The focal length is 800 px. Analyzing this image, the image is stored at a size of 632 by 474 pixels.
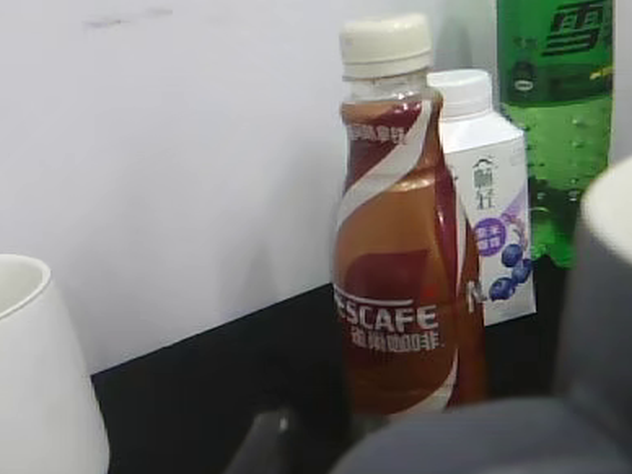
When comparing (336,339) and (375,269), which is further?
(336,339)

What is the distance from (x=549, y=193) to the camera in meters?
0.438

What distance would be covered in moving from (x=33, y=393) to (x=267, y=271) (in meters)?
0.183

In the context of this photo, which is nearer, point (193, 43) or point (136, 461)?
point (136, 461)

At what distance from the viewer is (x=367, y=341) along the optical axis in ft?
0.965

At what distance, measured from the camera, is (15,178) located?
1.173 ft

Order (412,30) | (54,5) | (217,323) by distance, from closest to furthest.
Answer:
1. (412,30)
2. (54,5)
3. (217,323)

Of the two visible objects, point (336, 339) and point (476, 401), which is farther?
point (336, 339)

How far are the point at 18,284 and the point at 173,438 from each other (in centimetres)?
8.8

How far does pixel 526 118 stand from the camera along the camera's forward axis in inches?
16.79

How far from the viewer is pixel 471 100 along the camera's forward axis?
37.2 cm

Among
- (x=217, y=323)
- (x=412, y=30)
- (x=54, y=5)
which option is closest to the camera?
(x=412, y=30)

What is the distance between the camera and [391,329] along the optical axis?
0.288 m

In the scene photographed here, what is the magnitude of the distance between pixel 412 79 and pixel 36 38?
0.573ft

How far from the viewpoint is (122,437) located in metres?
0.333

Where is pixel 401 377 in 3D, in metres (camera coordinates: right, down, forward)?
(0.031, 0.051, 0.292)

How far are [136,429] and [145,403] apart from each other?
0.021 meters

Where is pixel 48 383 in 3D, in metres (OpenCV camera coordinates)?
(-0.094, 0.052, 0.281)

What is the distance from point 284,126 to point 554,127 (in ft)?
0.465

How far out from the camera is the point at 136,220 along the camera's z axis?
393 mm

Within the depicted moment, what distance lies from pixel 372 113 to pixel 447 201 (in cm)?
4.2

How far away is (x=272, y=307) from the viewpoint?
438 millimetres

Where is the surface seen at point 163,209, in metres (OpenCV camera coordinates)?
(-0.076, -0.014, 0.400)
